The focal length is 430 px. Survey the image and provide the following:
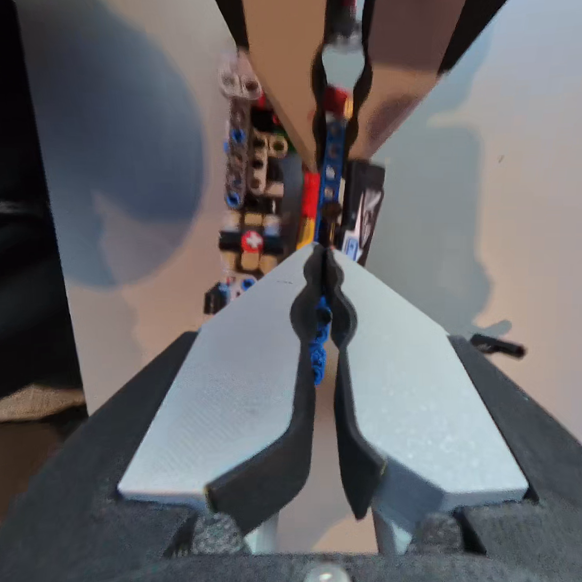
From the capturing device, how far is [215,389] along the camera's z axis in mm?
83

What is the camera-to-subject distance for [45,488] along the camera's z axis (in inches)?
2.65

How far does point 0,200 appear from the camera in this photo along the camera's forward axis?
30.5cm

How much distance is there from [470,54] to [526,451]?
0.23 metres

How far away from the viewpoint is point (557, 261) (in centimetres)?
22.1

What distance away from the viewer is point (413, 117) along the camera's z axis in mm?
239

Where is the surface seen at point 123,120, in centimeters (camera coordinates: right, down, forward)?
(-10.8, -11.2, 29.4)

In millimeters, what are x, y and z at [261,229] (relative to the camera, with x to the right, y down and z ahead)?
(-11, -25, 177)

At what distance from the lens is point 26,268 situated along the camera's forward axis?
0.32m

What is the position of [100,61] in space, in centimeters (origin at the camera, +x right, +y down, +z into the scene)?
(-12.3, -15.2, 29.6)

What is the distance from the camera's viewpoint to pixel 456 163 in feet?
0.77

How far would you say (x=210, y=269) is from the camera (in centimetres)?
28.2

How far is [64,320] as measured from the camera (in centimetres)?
35.5

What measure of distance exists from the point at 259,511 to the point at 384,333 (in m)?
0.04
